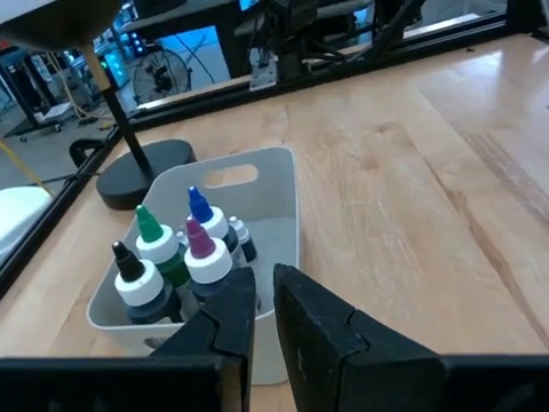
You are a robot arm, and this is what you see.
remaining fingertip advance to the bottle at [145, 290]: 3.9 inches
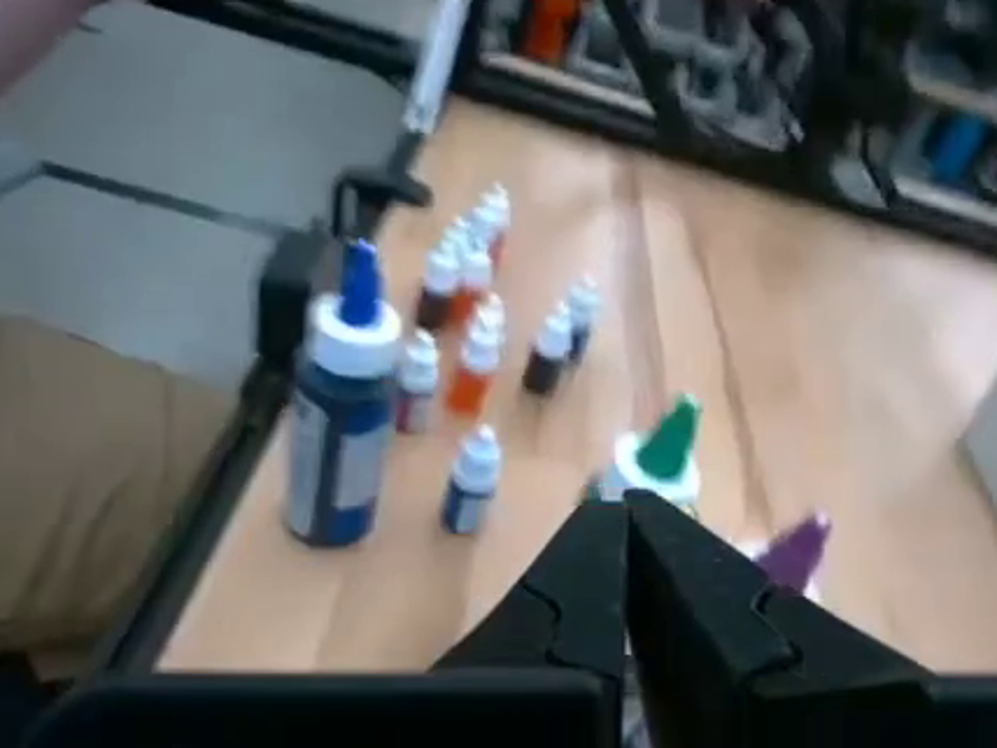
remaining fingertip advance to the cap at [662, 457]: 3.9 inches
